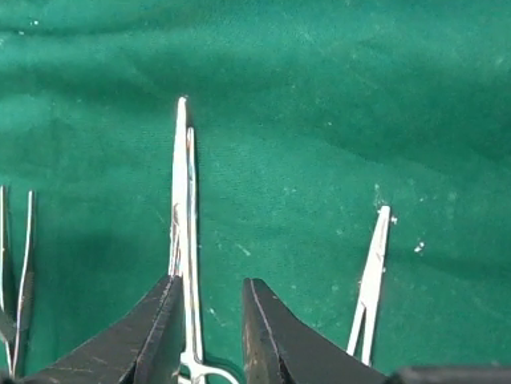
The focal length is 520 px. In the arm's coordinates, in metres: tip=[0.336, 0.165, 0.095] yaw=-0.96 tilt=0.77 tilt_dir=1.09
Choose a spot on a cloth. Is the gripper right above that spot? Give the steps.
Cloth: at (388, 31)
Spot straight below the gripper: (289, 220)
Error right in the picture ≈ 0.037 m
Error up in the picture ≈ 0.078 m
Picture right, in the arm's axes = (cos(yaw), sin(yaw)) = (cos(-0.96), sin(-0.96)) = (0.574, -0.819)
Picture up, in the arm's axes = (-sin(yaw), cos(yaw)) = (0.819, 0.574)
Move = error right × picture right + error up × picture up = 0.037 × (0.574, -0.819) + 0.078 × (0.819, 0.574) = (0.085, 0.014) m
New position = tip + move = (0.336, 0.165) + (0.085, 0.014) = (0.421, 0.179) m
Distance to move = √(0.085² + 0.014²) = 0.086 m
Lined up (within 0.02 m)? 0.086 ≥ 0.02, so no
